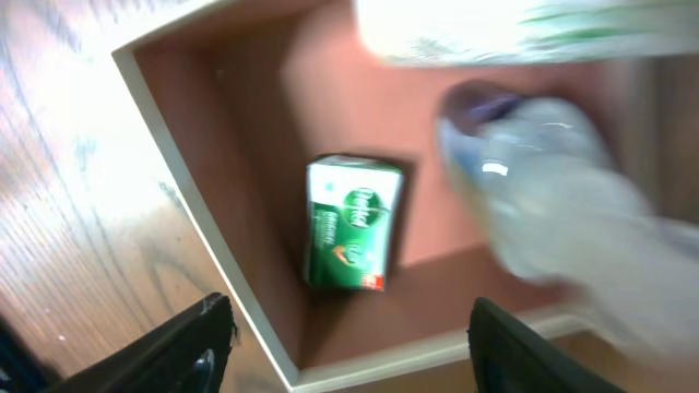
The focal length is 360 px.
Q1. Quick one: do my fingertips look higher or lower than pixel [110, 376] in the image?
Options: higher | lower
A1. higher

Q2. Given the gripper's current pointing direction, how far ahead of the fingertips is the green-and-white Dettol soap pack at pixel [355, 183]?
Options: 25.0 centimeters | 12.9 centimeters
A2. 12.9 centimeters

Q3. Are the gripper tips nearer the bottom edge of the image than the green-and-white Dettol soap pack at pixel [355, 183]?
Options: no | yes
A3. yes

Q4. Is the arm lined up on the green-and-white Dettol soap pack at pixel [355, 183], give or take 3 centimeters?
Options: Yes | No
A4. Yes

